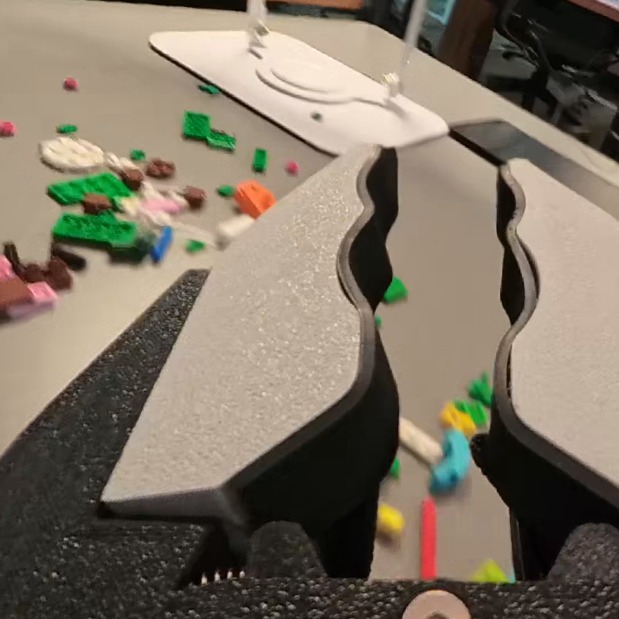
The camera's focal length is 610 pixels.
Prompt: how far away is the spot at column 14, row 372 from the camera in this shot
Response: Approx. 24.6 centimeters

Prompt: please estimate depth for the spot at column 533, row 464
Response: Approx. 6.9 centimeters

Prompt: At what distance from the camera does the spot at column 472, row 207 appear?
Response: Approx. 41.5 centimeters

